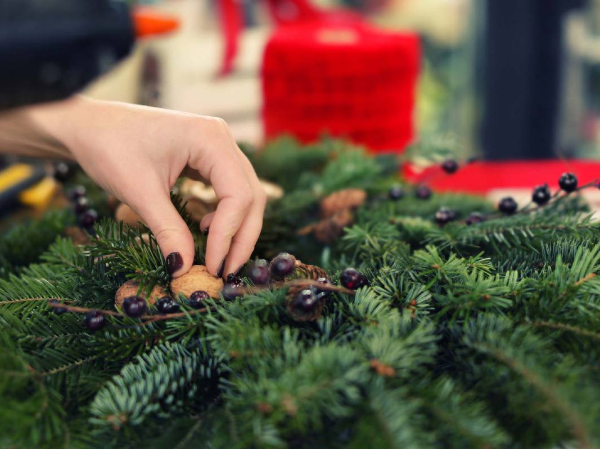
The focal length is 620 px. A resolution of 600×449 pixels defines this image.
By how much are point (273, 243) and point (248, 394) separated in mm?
217

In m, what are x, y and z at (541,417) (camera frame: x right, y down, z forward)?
(0.11, 0.09, 0.29)

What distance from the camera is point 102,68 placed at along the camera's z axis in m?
0.38

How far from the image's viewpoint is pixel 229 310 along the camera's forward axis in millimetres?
356

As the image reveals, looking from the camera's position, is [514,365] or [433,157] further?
[433,157]

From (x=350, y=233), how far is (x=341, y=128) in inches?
18.1

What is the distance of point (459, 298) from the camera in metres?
0.36

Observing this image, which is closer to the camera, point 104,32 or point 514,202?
point 104,32

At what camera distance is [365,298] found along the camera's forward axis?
36cm

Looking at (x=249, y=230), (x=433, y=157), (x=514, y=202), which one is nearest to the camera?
(x=249, y=230)

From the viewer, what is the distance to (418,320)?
1.17ft

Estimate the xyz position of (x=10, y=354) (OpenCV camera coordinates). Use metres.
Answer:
(-0.15, 0.07, 0.33)

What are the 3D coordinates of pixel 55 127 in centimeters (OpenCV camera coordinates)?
(-16, -6, 40)

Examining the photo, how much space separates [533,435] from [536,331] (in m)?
0.07

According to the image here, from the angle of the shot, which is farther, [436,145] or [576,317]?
[436,145]

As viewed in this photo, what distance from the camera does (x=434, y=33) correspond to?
6.12ft

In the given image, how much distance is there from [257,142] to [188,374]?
30.4 inches

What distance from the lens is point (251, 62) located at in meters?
1.49

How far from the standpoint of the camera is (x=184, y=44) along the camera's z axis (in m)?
1.63

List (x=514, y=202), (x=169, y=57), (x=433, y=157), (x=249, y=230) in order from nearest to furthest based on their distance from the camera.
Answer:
(x=249, y=230) → (x=514, y=202) → (x=433, y=157) → (x=169, y=57)

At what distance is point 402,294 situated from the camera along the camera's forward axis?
1.23 ft

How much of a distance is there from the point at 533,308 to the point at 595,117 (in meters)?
1.57

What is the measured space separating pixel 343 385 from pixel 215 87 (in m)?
1.32
